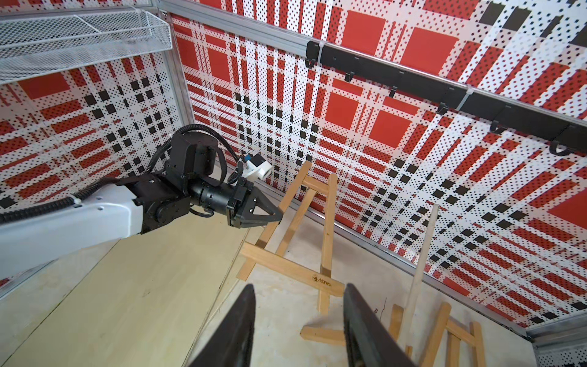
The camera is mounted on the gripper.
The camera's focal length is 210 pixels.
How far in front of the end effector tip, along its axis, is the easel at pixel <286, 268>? 17.5cm.
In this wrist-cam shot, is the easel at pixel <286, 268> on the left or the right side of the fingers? Left.
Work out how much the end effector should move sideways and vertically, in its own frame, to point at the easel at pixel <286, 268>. Left 1.7cm, down 17.9cm.
